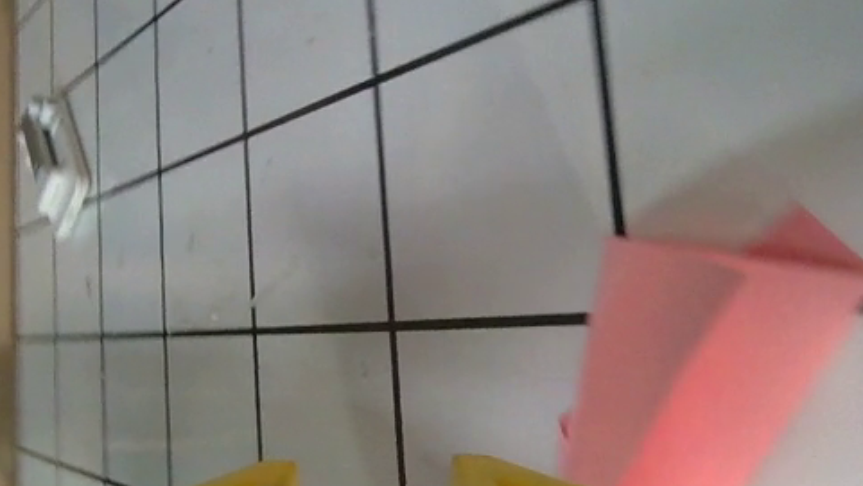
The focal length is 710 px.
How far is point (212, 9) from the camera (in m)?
0.395
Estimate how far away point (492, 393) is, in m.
0.242
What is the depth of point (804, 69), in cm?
17.2
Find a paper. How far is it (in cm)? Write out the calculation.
Location: (716, 370)
Edges: (593, 312), (809, 390)
Apparent span = √((809 - 593)² + (390 - 312)²) = 230 px
Physical span ≈ 5.9 cm
Distance = focal length · physical span / apparent span = 710 · 5.9 / 230 = 18.2 cm
